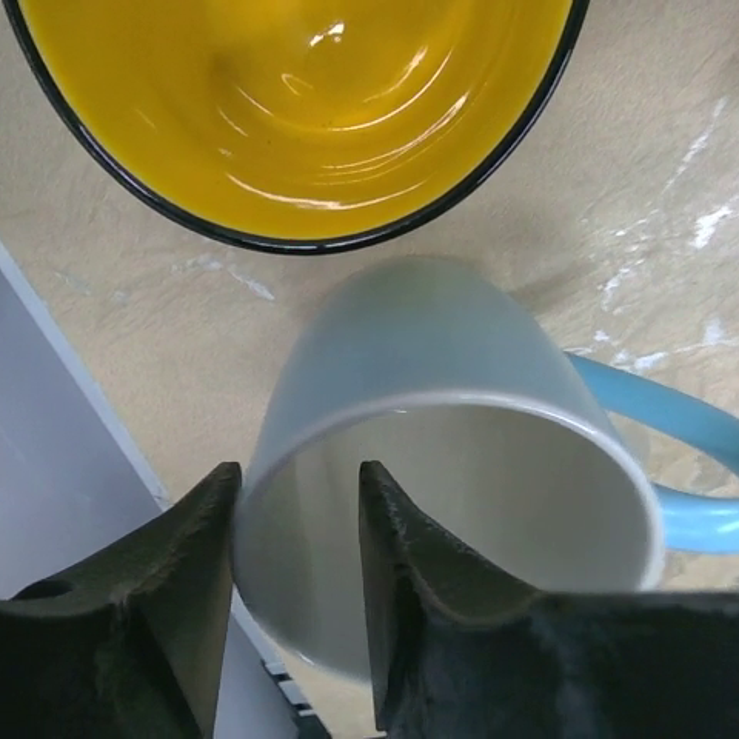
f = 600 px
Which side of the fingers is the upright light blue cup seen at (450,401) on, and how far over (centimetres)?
That's 2.7 centimetres right.
